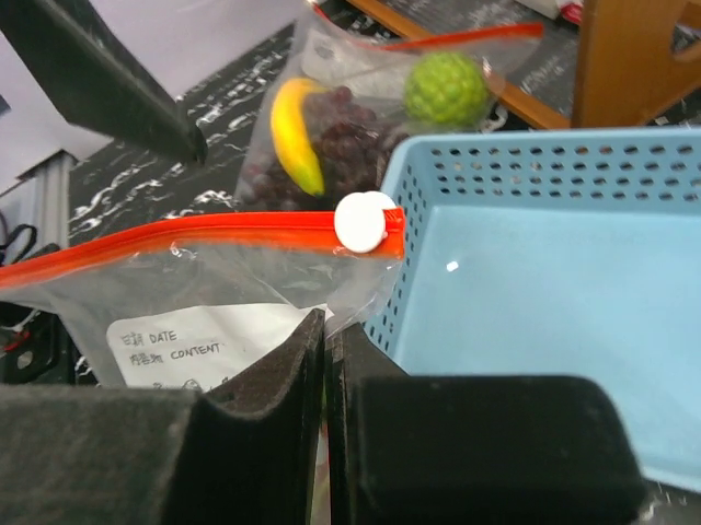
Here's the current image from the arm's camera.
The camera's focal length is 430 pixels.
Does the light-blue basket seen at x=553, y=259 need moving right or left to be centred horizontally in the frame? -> left
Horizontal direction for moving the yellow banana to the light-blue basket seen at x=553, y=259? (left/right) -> right
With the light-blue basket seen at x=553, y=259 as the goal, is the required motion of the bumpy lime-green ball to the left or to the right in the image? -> right
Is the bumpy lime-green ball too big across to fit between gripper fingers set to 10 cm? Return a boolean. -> false
